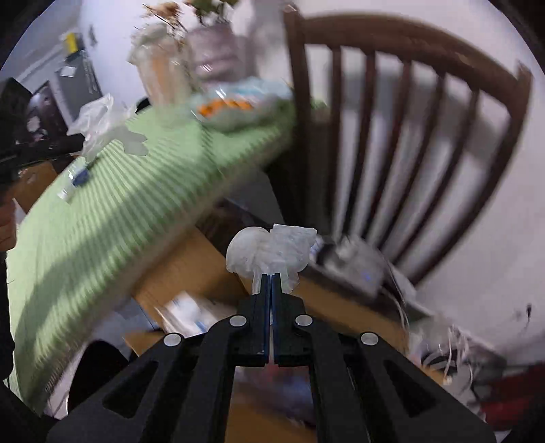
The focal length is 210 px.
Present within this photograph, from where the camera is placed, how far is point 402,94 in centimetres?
21.3

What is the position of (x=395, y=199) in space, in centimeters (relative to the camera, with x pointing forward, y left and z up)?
(32.9, -22.4, 4.8)

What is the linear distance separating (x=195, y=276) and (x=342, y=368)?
0.271m

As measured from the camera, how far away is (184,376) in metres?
0.056

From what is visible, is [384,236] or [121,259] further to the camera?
[384,236]

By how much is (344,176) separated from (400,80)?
22.1 cm

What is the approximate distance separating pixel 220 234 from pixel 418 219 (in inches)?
34.02

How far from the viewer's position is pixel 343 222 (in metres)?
0.453

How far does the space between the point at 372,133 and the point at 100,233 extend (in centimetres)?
45.7

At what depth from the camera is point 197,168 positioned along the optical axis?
0.290 metres

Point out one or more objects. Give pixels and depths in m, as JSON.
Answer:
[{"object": "white crumpled plastic wad", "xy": [273, 250], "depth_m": 0.152}, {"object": "dark wooden chair", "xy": [395, 136], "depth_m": 0.262}, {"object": "open cardboard box", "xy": [197, 273], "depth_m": 0.288}]

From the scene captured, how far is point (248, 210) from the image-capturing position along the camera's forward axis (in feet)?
3.696

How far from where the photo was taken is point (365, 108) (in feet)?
0.878

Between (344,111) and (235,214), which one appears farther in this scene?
(235,214)

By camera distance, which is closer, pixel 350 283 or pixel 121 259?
pixel 121 259

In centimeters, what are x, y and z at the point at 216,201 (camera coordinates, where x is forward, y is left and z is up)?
(30.7, 8.3, 3.7)

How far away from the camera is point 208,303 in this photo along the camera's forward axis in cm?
24.4

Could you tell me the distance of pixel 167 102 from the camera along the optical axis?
0.391m
